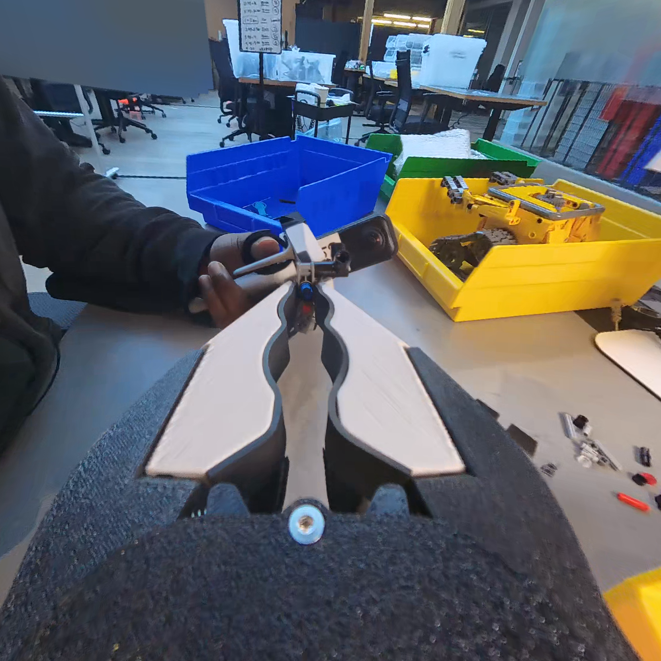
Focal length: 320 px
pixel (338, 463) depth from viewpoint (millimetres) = 78
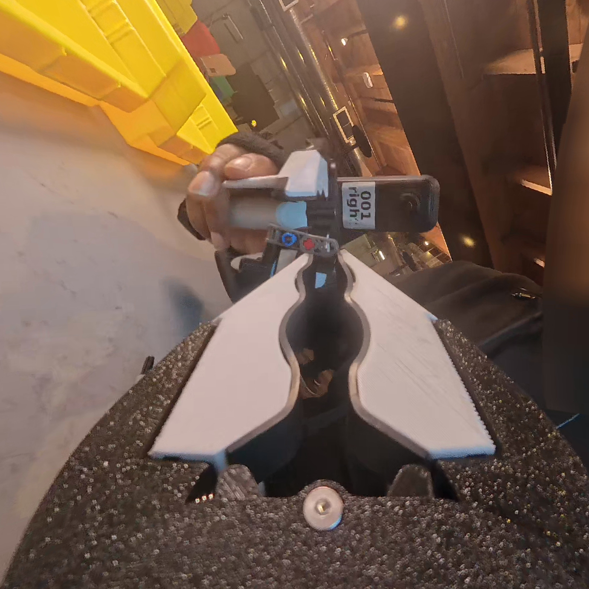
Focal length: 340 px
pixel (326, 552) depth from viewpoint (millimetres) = 48
